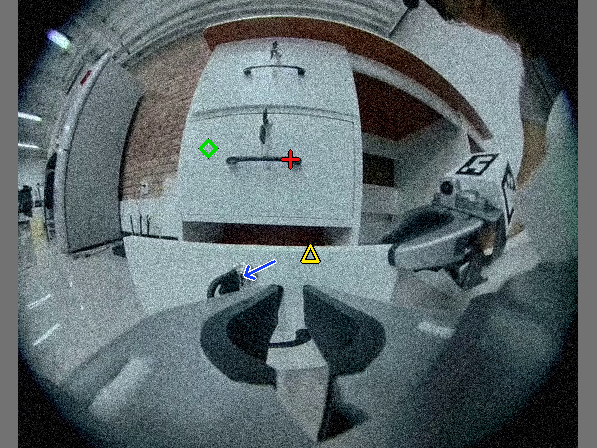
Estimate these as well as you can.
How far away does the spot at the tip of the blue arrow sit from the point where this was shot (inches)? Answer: about 4.3 inches
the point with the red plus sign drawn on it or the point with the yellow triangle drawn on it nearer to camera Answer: the point with the yellow triangle drawn on it
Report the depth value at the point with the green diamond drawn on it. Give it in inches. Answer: about 7.3 inches
